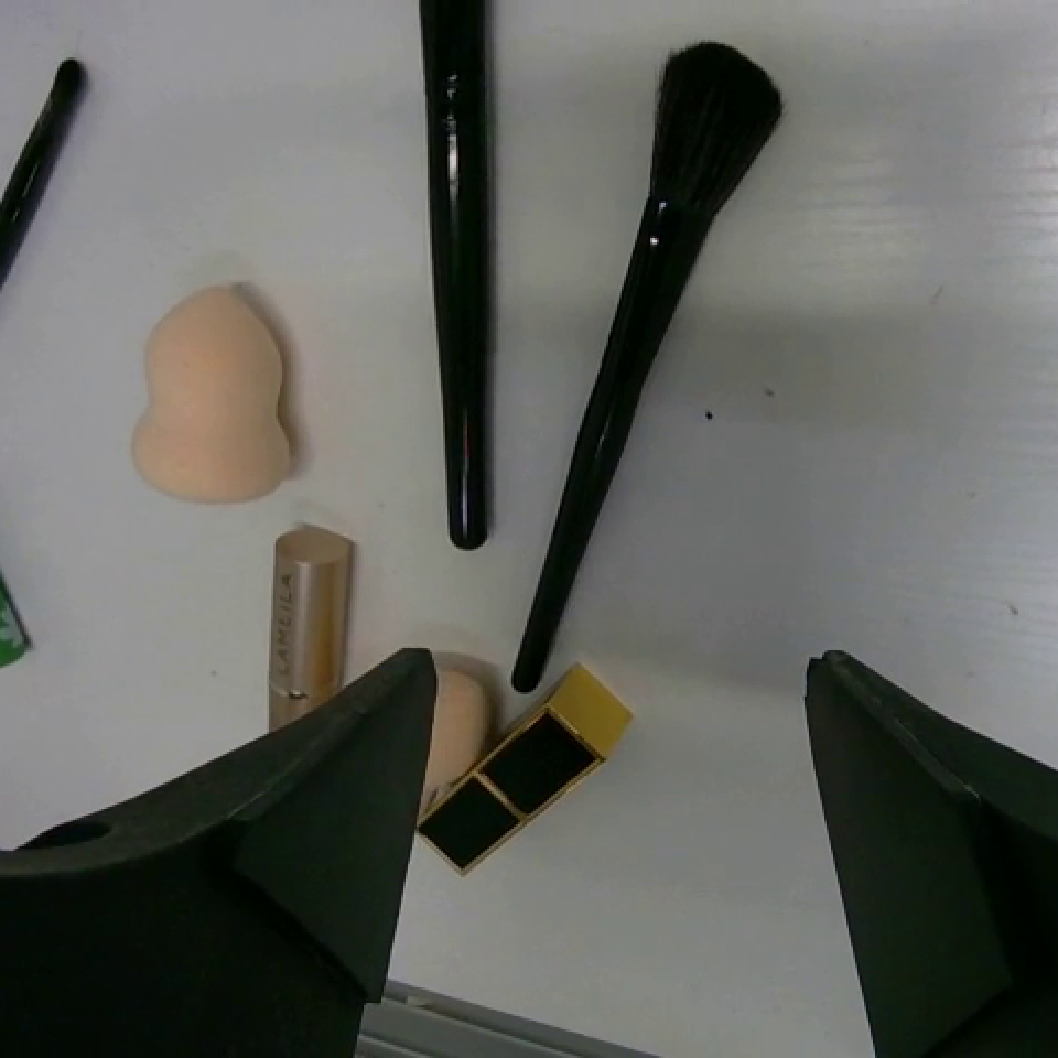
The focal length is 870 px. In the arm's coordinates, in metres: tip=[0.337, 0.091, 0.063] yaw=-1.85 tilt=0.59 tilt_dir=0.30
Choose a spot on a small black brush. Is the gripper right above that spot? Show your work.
Small black brush: pixel (719, 104)
Where the gripper would land: (728, 518)
Gap right in the image ≈ -0.002 m
Gap up in the image ≈ 0.092 m
Image right, in the arm's axes = (cos(yaw), sin(yaw)) = (cos(-1.85), sin(-1.85)) = (-0.276, -0.961)
Image up, in the arm's axes = (-sin(yaw), cos(yaw)) = (0.961, -0.276)
Move = gap right * image right + gap up * image up = -0.002 * (-0.276, -0.961) + 0.092 * (0.961, -0.276) = (0.089, -0.023) m
Goal = tip + move = (0.337, 0.091) + (0.089, -0.023) = (0.426, 0.068) m
Length of the move = sqrt(0.089^2 + (-0.023)^2) = 0.092 m
Lined up (within 0.02 m)? 0.092 >= 0.02, so no
